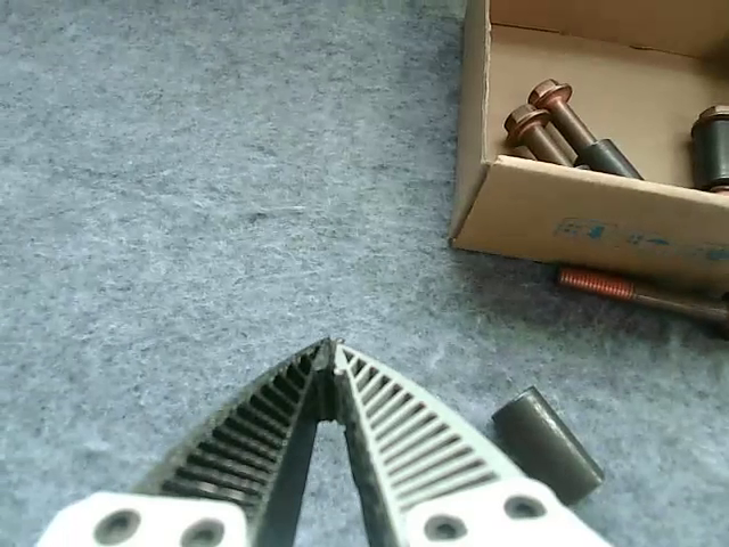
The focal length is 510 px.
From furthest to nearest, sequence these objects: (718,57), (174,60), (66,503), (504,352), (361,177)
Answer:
(718,57), (174,60), (361,177), (504,352), (66,503)

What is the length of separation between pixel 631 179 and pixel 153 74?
216 millimetres

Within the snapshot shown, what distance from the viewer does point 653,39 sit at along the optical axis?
273mm

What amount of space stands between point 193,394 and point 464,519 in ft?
0.417

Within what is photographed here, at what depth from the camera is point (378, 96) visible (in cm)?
25.1

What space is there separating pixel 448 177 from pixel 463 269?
47 millimetres

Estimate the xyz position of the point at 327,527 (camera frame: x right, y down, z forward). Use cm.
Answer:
(-1.1, 7.9, 16.0)

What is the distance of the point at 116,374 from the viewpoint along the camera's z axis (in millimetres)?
179

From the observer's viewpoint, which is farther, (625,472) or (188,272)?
(188,272)

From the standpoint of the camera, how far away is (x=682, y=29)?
0.872 feet

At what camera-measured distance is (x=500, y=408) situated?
17.1 cm

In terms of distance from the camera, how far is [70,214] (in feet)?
0.687

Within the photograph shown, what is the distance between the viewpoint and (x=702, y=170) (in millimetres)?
232

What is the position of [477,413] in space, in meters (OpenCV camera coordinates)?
(0.040, 0.049, 0.180)

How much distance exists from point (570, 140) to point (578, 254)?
0.061 meters

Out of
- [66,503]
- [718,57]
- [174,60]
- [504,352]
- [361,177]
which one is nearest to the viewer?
[66,503]

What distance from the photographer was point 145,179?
0.220 metres

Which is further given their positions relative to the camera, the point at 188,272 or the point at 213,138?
the point at 213,138

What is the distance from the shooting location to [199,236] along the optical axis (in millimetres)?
208

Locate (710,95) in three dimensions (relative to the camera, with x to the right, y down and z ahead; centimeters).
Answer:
(17.7, -9.1, 26.2)

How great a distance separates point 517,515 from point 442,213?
6.11 inches

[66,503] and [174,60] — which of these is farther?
[174,60]

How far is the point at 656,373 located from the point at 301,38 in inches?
8.89
